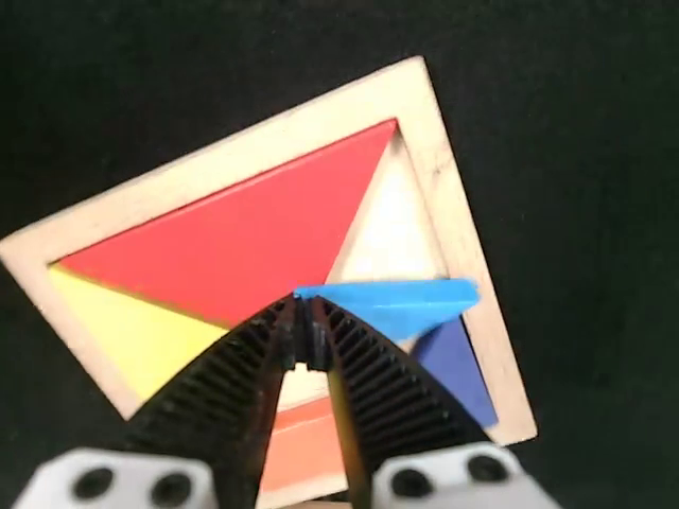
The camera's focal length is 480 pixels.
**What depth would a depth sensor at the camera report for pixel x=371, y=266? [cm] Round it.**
~16 cm.

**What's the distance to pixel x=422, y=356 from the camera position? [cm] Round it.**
~16 cm.

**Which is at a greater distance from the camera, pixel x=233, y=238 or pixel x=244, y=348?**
Pixel x=233, y=238.

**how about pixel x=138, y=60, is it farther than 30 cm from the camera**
Nope.

